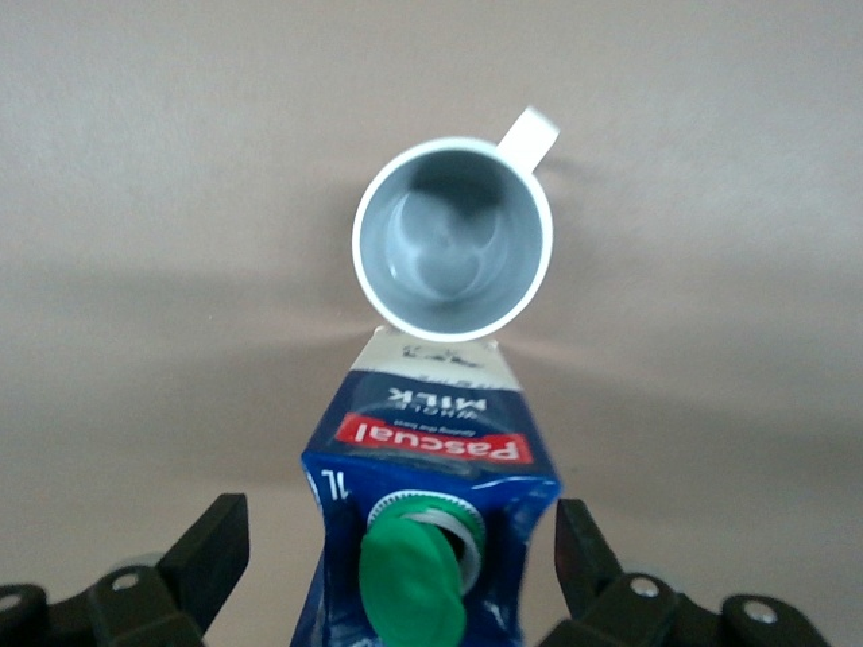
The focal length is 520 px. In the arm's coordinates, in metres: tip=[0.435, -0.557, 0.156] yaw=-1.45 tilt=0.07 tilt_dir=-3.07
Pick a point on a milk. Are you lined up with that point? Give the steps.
Milk: at (428, 464)
Where the gripper would land: (402, 526)
Offset right in the image: about 0.009 m
Offset up in the image: about 0.028 m
Image right, in the arm's axes = (cos(yaw), sin(yaw)) = (cos(-1.45), sin(-1.45)) = (0.121, -0.993)
Image up, in the arm's axes = (-sin(yaw), cos(yaw)) = (0.993, 0.121)
Move = offset right * image right + offset up * image up = 0.009 * (0.121, -0.993) + 0.028 * (0.993, 0.121) = (0.029, -0.006) m
New position = tip + move = (0.435, -0.557) + (0.029, -0.006) = (0.464, -0.563) m
Distance to move = sqrt(0.029^2 + (-0.006)^2) = 0.030 m
Lined up (within 0.02 m)? 0.030 >= 0.02, so no
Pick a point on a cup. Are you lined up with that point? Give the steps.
Cup: at (453, 239)
Where the gripper would land: (402, 526)
Offset right in the image: about 0.022 m
Offset up in the image: about 0.090 m
Image right, in the arm's axes = (cos(yaw), sin(yaw)) = (cos(-1.45), sin(-1.45)) = (0.121, -0.993)
Image up, in the arm's axes = (-sin(yaw), cos(yaw)) = (0.993, 0.121)
Move = offset right * image right + offset up * image up = 0.022 * (0.121, -0.993) + 0.090 * (0.993, 0.121) = (0.092, -0.011) m
New position = tip + move = (0.435, -0.557) + (0.092, -0.011) = (0.527, -0.568) m
Distance to move = sqrt(0.092^2 + (-0.011)^2) = 0.093 m
Lined up (within 0.02 m)? 0.093 >= 0.02, so no
